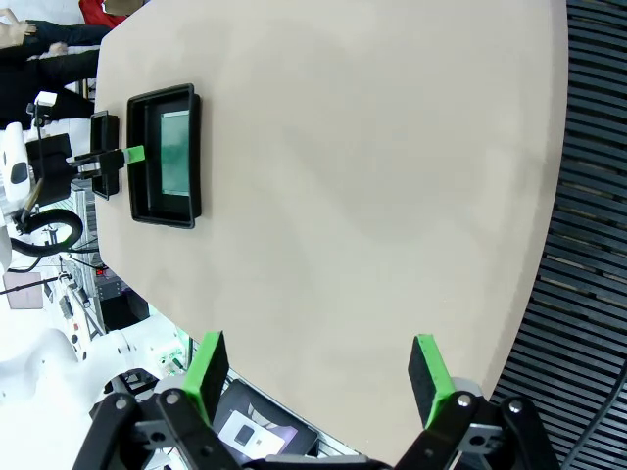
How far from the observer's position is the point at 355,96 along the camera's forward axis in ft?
0.941

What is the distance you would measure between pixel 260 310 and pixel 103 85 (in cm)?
68.3

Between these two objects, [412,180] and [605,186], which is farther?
[412,180]

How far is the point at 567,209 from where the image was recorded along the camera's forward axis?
18.0 centimetres

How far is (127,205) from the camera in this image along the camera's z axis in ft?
2.095

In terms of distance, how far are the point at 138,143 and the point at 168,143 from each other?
62 millimetres

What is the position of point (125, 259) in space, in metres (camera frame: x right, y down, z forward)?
(-0.415, 0.036, 0.697)

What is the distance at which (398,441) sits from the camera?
32.1 centimetres

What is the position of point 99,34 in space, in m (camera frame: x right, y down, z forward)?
(-1.811, -1.767, 2.177)

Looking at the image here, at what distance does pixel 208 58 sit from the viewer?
1.323 feet

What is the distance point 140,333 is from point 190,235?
0.490 m

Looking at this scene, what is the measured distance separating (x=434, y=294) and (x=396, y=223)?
2.63 inches

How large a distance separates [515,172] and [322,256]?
0.195 m

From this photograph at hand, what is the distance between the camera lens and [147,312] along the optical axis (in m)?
2.372

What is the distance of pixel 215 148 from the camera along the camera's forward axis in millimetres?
421

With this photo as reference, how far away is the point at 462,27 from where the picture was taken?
21.4 cm

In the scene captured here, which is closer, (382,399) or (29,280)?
(382,399)

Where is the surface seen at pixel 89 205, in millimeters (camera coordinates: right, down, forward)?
(-1186, -204, 1583)

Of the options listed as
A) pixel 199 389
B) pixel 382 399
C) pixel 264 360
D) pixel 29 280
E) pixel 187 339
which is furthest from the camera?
pixel 29 280

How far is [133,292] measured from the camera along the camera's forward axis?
231.4cm

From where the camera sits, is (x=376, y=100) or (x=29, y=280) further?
(x=29, y=280)

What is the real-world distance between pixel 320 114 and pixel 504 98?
0.166m

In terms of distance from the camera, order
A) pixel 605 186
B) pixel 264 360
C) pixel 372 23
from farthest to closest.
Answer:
pixel 264 360, pixel 372 23, pixel 605 186
